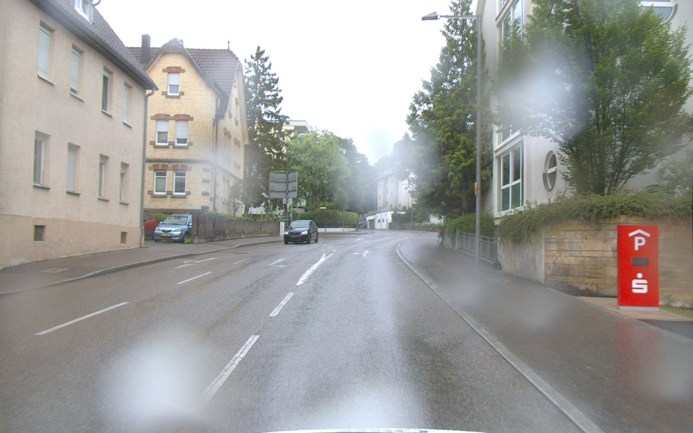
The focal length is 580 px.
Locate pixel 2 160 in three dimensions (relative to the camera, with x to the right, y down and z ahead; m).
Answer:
(-8.95, -1.28, 14.92)

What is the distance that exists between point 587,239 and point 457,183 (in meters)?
13.1

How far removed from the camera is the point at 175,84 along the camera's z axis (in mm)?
37634

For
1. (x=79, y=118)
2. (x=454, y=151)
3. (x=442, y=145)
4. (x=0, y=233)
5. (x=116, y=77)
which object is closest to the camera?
(x=0, y=233)

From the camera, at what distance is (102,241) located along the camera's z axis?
20805mm

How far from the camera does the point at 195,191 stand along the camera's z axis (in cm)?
3706

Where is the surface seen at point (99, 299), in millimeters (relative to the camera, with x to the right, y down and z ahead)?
(-4701, 1536, 10835)

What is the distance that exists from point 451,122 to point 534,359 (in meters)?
20.9

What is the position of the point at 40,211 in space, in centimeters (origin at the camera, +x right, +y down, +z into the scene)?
(-894, -4, 1676)

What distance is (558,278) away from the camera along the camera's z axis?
12.8 meters

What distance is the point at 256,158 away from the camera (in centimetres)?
5362

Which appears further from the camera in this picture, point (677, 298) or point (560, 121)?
point (560, 121)

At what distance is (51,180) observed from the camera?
17328 millimetres

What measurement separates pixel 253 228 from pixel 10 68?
26186mm

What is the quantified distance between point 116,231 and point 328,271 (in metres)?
9.93

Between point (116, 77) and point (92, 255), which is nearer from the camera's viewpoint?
point (92, 255)

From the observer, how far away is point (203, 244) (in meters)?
31.3

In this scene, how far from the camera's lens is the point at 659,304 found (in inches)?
450

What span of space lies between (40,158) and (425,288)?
38.3ft

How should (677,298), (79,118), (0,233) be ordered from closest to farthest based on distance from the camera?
(677,298) < (0,233) < (79,118)

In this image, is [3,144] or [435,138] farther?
[435,138]

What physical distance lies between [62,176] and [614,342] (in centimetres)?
1650

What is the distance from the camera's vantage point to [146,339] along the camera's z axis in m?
7.33
